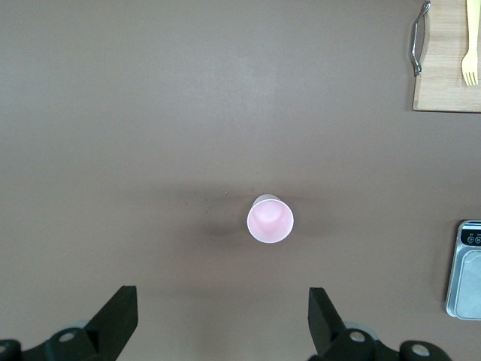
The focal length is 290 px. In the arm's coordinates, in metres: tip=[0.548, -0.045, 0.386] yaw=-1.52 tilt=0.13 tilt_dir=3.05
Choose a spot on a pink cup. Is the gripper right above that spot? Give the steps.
Pink cup: at (269, 217)
Where the gripper would land: (241, 171)
Gap right in the image ≈ 0.054 m
Gap up in the image ≈ -0.088 m
Image right, in the arm's axes = (cos(yaw), sin(yaw)) = (cos(-1.52), sin(-1.52)) = (0.051, -0.999)
Image up, in the arm's axes = (-sin(yaw), cos(yaw)) = (0.999, 0.051)
Move = gap right * image right + gap up * image up = 0.054 * (0.051, -0.999) + (-0.088) * (0.999, 0.051) = (-0.085, -0.058) m
New position = tip + move = (0.548, -0.045) + (-0.085, -0.058) = (0.463, -0.103) m
Distance to move = sqrt((-0.085)^2 + (-0.058)^2) = 0.103 m
Lined up (within 0.02 m)? 0.103 >= 0.02, so no
